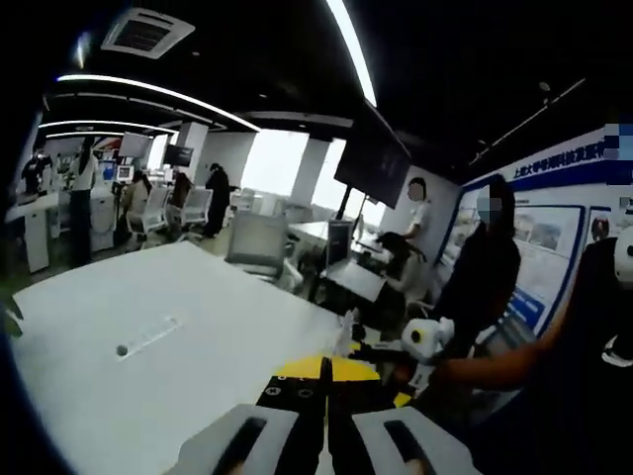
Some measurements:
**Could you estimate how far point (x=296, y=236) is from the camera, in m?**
2.245

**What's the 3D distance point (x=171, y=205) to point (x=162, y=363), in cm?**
271.7

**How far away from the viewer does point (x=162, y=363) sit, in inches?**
13.1

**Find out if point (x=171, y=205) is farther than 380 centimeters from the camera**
no

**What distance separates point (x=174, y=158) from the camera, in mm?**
2259

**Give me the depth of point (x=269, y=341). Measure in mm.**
570

